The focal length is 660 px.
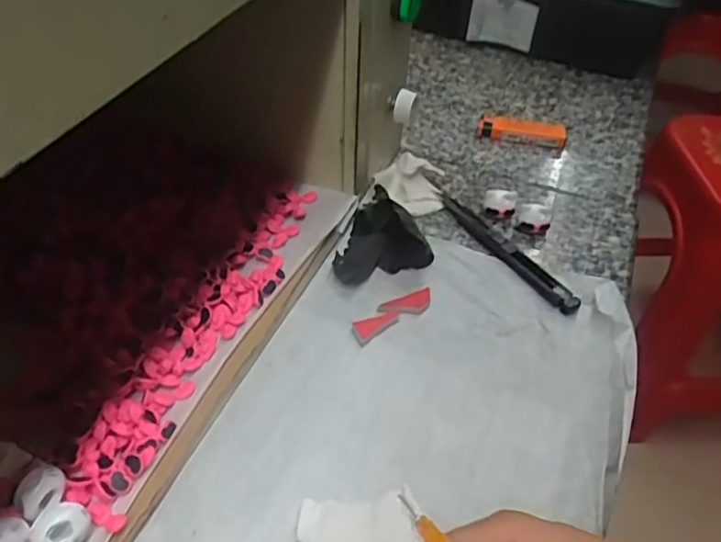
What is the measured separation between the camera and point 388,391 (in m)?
0.382

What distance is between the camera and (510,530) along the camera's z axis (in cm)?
25.4

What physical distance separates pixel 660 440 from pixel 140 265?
1161 mm

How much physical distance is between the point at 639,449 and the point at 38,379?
1186 mm

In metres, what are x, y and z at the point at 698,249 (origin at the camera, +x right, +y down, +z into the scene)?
(0.537, -0.034, 1.044)

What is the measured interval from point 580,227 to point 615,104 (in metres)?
0.217

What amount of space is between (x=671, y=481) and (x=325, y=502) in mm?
1160

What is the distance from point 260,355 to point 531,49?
0.485 m

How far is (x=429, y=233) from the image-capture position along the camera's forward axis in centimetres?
50.2

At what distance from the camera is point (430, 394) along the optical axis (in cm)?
38.4

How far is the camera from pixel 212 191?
1.588ft

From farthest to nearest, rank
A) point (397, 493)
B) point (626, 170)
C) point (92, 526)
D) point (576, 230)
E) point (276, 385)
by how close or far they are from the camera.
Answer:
point (626, 170) → point (576, 230) → point (276, 385) → point (397, 493) → point (92, 526)

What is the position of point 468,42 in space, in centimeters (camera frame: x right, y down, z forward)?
(11.8, -25.0, 72.0)

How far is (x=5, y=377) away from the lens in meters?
0.359

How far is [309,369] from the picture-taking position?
0.392 meters

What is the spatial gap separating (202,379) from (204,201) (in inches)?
6.05

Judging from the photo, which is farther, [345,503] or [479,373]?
[479,373]

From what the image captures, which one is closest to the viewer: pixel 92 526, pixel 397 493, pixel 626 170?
pixel 92 526

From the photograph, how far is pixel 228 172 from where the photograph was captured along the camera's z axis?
49.8 cm

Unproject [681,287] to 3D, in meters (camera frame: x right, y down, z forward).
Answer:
(0.539, 0.029, 1.104)

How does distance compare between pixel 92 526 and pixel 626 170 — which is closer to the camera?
pixel 92 526

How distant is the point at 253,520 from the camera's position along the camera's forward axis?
32.7 centimetres
